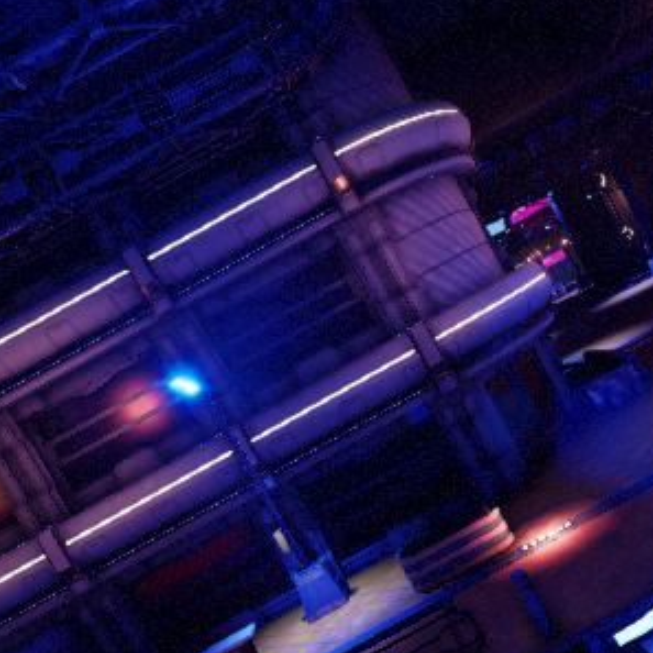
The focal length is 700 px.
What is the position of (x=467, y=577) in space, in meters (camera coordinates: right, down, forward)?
(2.74, 4.89, 12.99)

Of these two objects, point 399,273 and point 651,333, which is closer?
point 399,273

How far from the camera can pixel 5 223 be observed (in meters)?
14.3

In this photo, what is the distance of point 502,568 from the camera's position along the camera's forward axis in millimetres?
12536

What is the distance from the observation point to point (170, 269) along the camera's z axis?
16.4 metres

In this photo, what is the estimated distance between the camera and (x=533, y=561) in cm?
1211

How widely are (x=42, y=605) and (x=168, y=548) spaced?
3.09m

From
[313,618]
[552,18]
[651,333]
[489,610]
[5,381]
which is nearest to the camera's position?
[489,610]

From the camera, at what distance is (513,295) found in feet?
55.3

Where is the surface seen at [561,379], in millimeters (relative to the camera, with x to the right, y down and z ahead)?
(6701, 1571, 19488)

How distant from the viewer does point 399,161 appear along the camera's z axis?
16.9 m

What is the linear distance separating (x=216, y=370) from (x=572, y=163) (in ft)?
63.6

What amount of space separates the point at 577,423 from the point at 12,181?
14.9 metres

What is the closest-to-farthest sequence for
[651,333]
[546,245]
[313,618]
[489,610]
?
[489,610] < [313,618] < [651,333] < [546,245]

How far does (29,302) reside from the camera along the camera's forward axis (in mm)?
17324

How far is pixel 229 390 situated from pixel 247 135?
20.0 feet

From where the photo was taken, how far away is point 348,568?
16.9 metres

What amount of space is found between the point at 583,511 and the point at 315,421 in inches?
244

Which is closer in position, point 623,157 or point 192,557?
point 192,557

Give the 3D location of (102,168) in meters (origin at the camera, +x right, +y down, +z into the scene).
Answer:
(-4.25, -2.93, 14.27)

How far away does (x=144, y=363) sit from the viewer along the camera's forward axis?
691 inches

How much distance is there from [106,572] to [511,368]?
11311mm

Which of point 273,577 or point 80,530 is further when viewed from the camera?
point 273,577
